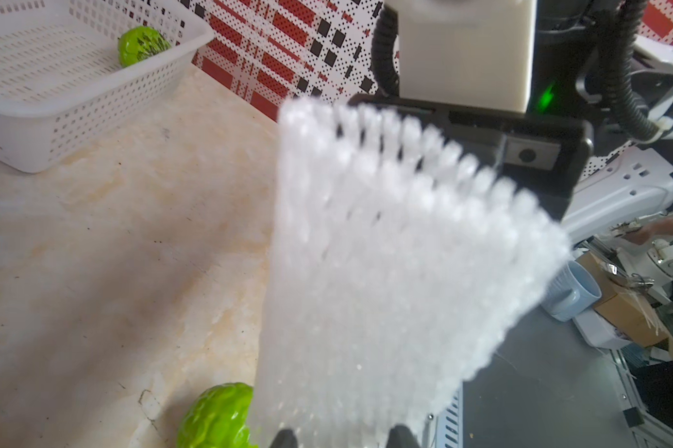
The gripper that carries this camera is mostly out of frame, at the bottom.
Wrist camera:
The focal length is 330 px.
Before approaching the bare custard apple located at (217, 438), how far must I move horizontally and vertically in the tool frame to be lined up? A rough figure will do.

left by 9 cm, down by 12 cm

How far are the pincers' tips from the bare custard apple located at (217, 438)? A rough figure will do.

18 cm

